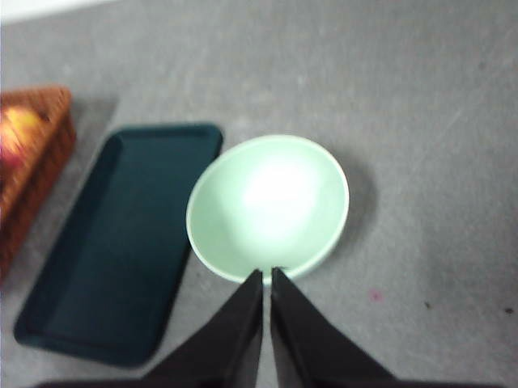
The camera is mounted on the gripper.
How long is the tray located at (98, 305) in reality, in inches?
about 10.2 in
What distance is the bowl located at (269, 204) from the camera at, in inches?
about 14.5 in
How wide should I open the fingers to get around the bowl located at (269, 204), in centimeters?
about 13.7 cm
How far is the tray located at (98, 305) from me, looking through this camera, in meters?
about 0.352 m
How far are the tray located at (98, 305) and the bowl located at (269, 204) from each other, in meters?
about 0.190 m
